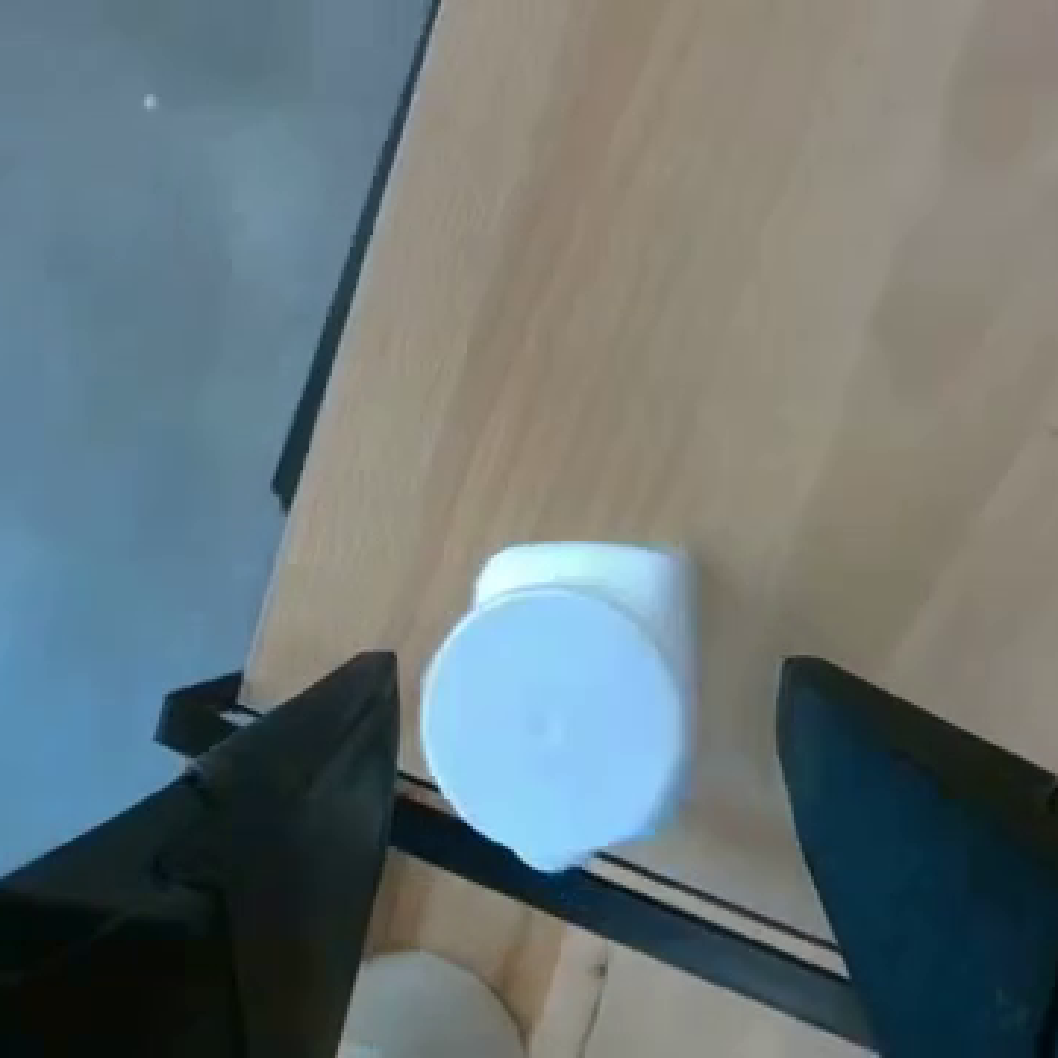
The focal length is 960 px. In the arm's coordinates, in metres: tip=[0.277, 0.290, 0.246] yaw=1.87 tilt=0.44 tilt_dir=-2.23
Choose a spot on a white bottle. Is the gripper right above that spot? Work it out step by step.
White bottle: pixel (559, 700)
Spot straight below the gripper: (636, 677)
Offset right in the image ≈ -0.011 m
Offset up in the image ≈ -0.004 m
Image right, in the arm's axes = (cos(yaw), sin(yaw)) = (cos(1.87), sin(1.87)) = (-0.295, 0.956)
Image up, in the arm's axes = (-sin(yaw), cos(yaw)) = (-0.956, -0.295)
Move = offset right * image right + offset up * image up = -0.011 * (-0.295, 0.956) + (-0.004) * (-0.956, -0.295) = (0.007, -0.009) m
New position = tip + move = (0.277, 0.290) + (0.007, -0.009) = (0.284, 0.281) m
Length of the move = sqrt(0.007^2 + (-0.009)^2) = 0.011 m
Lined up (within 0.02 m)? 0.011 < 0.02, so yes
